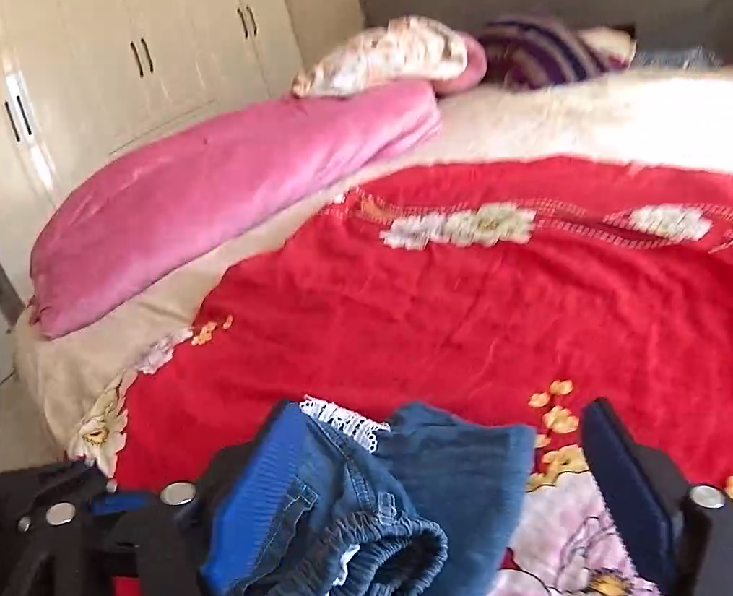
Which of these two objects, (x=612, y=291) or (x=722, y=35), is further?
(x=722, y=35)

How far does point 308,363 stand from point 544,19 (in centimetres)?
160.1

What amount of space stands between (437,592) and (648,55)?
1.936 m

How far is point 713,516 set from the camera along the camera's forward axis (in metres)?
0.054

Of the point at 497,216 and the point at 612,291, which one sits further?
the point at 497,216

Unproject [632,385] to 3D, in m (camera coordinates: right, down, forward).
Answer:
(0.192, 0.065, 0.278)

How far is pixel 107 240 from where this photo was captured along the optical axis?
0.775m

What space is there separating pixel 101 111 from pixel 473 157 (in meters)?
2.096

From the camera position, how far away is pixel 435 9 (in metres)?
1.879

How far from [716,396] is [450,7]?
2192mm

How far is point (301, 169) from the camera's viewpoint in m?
0.889

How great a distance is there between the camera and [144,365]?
51.1 centimetres

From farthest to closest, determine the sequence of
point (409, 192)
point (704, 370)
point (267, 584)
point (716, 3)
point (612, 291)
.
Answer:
point (716, 3) > point (409, 192) > point (612, 291) > point (704, 370) > point (267, 584)

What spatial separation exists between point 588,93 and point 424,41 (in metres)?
0.557

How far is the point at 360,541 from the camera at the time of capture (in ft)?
0.648

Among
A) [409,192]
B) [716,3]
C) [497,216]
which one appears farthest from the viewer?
[716,3]

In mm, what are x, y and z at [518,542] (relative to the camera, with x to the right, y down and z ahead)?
(83, 143, 219)

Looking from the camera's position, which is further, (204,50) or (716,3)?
(204,50)

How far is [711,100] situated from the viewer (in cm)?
79.0

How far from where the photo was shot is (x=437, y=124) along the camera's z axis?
109.3cm

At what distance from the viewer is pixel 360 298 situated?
1.561 ft

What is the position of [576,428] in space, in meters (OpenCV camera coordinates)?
(0.142, 0.092, 0.273)

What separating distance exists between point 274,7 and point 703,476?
10.624 ft
